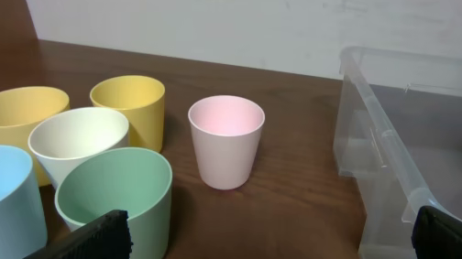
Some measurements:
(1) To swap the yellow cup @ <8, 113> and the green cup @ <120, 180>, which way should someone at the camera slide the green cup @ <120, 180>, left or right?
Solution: left
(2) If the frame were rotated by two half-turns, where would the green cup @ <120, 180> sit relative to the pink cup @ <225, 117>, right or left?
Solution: left
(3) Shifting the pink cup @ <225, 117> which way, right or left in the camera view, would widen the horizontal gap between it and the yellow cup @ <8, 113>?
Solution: right
